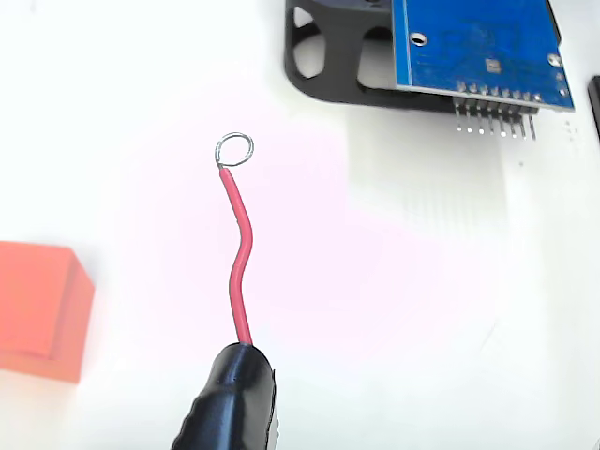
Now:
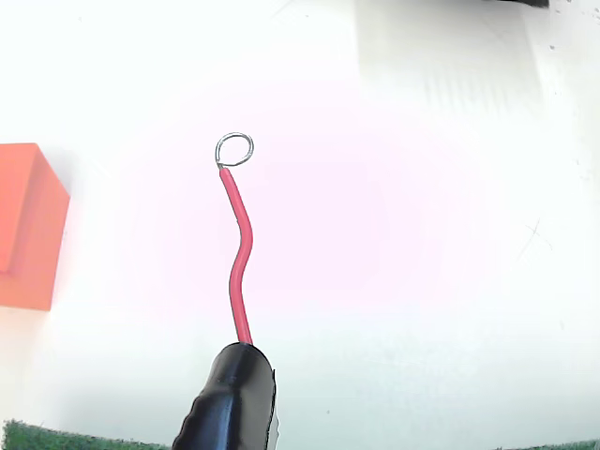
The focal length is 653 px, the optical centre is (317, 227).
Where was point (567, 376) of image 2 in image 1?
out of view
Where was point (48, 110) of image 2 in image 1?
[73, 203]
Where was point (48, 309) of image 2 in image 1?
[77, 383]
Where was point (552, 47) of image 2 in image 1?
[521, 164]
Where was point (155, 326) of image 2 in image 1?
[169, 403]
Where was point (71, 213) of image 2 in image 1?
[97, 301]
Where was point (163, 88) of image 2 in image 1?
[177, 194]
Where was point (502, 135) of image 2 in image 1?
[469, 250]
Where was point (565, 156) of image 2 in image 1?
[523, 269]
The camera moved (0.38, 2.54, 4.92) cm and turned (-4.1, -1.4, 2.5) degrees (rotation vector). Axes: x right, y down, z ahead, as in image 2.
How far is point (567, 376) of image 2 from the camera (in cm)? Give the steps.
In image 1: out of view, so can't triangulate
Estimated depth ≈ 21.9 cm
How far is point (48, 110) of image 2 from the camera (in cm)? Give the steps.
In image 1: (73, 203)
Lens distortion: too large to triangulate
Estimated depth ≈ 27.6 cm
